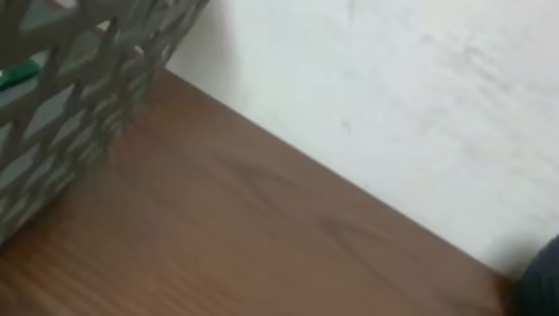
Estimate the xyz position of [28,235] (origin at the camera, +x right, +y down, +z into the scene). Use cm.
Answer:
(-13.6, 4.2, 34.8)

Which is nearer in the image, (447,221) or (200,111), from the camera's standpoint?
(200,111)

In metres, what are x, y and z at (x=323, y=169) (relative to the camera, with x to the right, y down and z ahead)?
(0.037, 0.011, 0.630)

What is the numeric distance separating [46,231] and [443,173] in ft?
1.258

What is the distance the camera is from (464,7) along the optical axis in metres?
0.577

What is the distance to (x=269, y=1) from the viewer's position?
1.953 ft

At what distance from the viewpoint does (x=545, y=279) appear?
1.862ft

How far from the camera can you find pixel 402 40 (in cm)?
59.3

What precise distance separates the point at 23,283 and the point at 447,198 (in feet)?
1.381

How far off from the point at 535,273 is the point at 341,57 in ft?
0.776

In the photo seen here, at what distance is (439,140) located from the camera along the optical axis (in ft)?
2.030

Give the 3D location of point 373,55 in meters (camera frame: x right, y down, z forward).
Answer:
(0.076, -0.088, 0.600)

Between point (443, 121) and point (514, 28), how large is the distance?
0.093 metres

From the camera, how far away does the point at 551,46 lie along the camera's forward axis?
0.579 metres

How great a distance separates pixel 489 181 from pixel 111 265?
1.243 ft

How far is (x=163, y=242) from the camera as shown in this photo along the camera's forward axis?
1.346 feet

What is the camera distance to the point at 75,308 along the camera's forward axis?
0.327 meters

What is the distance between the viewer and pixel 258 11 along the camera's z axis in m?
0.600

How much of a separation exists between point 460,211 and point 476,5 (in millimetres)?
183
